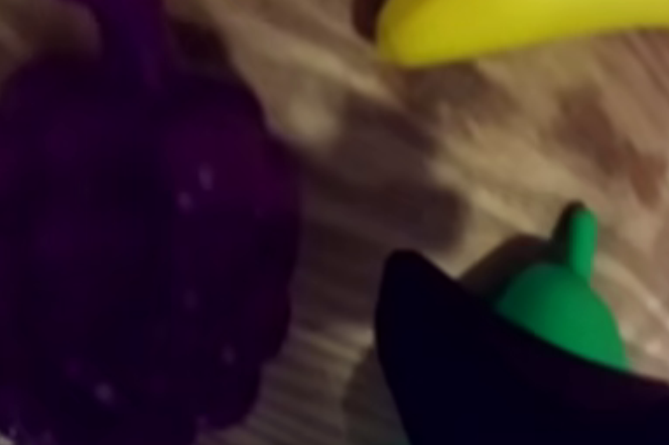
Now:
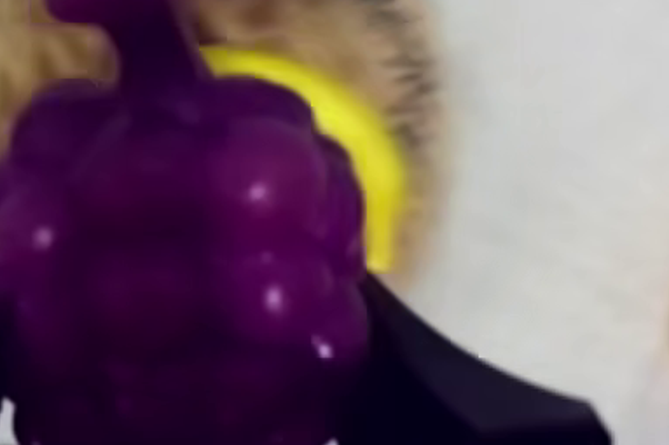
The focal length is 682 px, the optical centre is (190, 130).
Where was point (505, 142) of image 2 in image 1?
out of view
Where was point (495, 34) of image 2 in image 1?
out of view
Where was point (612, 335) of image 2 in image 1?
out of view
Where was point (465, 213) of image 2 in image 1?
out of view
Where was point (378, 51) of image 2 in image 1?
out of view
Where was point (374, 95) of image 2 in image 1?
out of view
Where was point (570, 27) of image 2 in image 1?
out of view
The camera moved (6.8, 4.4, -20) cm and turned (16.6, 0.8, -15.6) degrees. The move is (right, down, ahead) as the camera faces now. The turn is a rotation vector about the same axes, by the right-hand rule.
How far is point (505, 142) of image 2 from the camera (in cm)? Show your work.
In image 1: out of view, so can't triangulate
Depth by eye ≈ 31.4 cm
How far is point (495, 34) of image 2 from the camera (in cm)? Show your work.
In image 1: out of view, so can't triangulate
Depth by eye ≈ 31.2 cm
